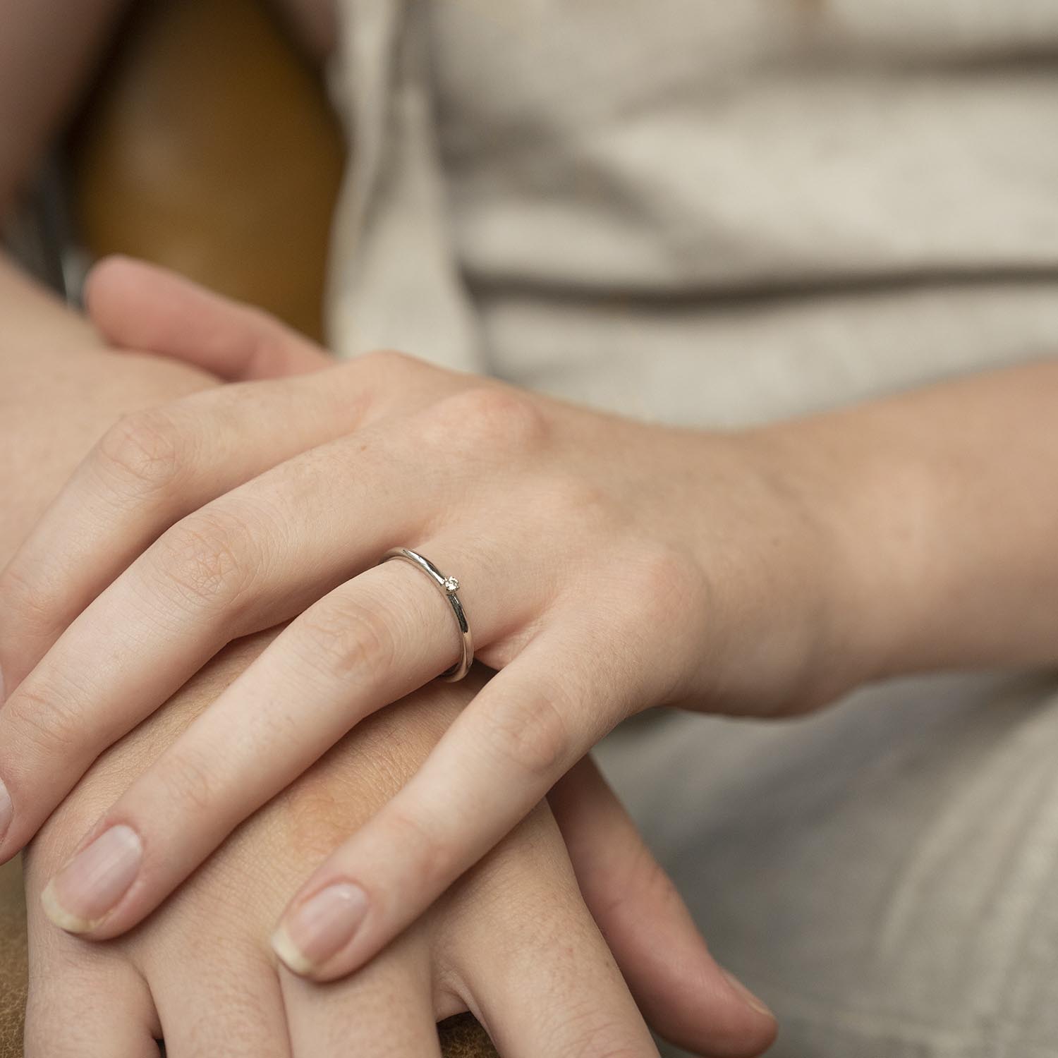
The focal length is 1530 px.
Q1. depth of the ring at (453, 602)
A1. 197 millimeters

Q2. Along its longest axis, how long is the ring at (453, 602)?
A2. 18 millimeters

